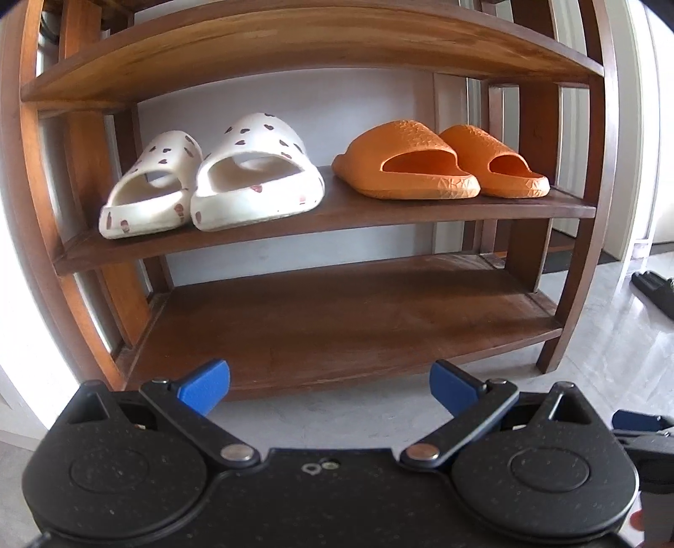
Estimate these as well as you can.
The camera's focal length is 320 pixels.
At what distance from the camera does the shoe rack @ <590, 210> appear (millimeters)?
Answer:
Looks like 293 millimeters.
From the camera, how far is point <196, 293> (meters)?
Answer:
Around 0.536 meters.
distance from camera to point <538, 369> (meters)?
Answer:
Close to 0.439 meters.
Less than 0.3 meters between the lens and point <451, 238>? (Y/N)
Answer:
N
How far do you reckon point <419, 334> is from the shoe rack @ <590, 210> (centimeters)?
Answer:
It's about 29.0 centimeters.
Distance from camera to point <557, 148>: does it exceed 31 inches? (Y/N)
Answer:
N
